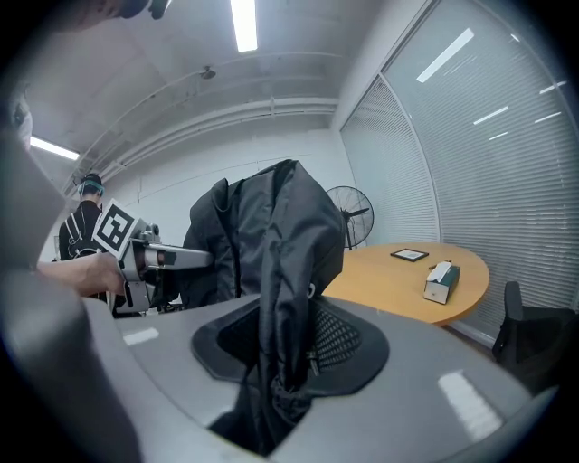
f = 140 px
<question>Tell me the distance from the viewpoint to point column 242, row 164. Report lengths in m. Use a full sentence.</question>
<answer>By my estimate, point column 242, row 164 is 1.90 metres from the camera.</answer>
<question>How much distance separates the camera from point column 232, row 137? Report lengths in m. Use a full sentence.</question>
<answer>The estimated depth of point column 232, row 137 from the camera is 1.88 metres.</answer>
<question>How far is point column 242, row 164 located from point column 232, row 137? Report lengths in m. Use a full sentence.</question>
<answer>The actual distance between point column 242, row 164 and point column 232, row 137 is close to 0.55 metres.</answer>
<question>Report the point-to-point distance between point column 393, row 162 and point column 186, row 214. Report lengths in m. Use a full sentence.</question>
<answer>distance from point column 393, row 162 to point column 186, row 214 is roughly 2.75 metres</answer>
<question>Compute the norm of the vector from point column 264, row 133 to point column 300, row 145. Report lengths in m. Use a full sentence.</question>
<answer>In the real scene, point column 264, row 133 and point column 300, row 145 are separated by 0.63 metres, point to point.</answer>
